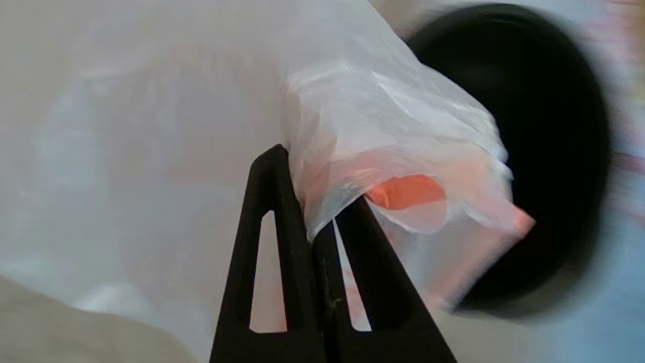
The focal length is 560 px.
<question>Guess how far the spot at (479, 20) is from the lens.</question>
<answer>Close to 18.0 in.</answer>
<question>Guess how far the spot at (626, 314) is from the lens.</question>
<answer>Close to 35.7 in.</answer>
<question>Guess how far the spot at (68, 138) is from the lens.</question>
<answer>Close to 23.0 in.</answer>
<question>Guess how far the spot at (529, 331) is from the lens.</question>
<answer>Close to 33.4 in.</answer>
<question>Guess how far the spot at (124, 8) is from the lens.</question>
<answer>Close to 23.6 in.</answer>
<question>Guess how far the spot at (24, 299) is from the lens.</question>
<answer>Close to 23.5 in.</answer>
